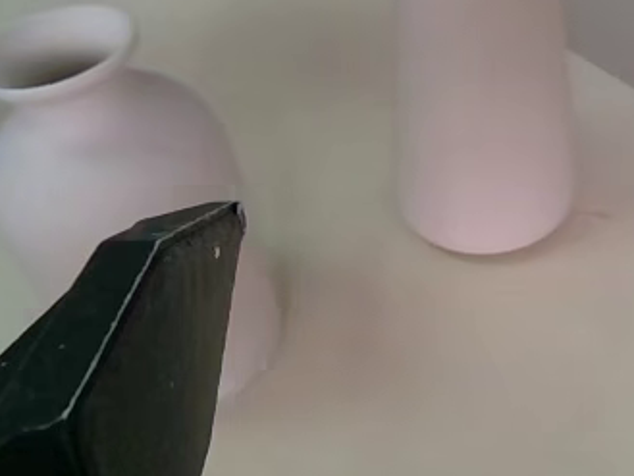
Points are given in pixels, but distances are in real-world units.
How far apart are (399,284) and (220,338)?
22.1 centimetres

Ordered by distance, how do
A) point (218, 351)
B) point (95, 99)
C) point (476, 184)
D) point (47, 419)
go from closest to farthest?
point (47, 419), point (218, 351), point (95, 99), point (476, 184)

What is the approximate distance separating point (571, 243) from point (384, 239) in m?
0.081

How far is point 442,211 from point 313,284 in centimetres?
6.3

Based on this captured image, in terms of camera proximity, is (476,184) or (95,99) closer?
(95,99)

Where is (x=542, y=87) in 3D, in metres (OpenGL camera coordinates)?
(0.081, 0.054, -0.264)

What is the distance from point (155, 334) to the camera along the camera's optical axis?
0.249ft

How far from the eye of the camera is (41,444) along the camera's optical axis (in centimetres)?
6.2

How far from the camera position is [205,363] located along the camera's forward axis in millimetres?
94

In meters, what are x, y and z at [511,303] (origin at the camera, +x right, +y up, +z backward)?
(0.078, -0.026, -0.302)

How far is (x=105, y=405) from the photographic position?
0.218 feet

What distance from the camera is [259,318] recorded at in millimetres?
284

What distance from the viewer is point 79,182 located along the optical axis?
0.709ft

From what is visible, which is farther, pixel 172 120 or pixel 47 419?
pixel 172 120

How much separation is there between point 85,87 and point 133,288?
148 mm

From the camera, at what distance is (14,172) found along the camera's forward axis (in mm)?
222

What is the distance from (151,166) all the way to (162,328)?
0.148m

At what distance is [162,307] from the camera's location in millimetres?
78

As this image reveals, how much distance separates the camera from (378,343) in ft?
0.979

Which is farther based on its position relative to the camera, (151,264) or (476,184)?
(476,184)

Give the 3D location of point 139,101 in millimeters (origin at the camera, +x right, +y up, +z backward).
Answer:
(-50, 39, -219)

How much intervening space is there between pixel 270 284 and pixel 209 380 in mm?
205

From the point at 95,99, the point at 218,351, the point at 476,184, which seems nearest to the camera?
the point at 218,351
